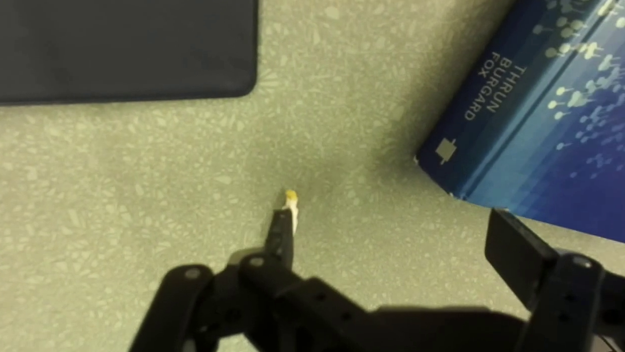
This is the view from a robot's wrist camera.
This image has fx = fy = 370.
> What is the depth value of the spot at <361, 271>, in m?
0.251 metres.
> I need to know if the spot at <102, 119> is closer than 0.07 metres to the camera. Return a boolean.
False
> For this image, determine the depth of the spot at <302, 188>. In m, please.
0.198 metres.
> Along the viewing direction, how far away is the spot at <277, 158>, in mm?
184 millimetres.
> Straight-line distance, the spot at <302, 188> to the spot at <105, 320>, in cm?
14.6 centimetres.
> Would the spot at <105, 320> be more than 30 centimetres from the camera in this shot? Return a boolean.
False
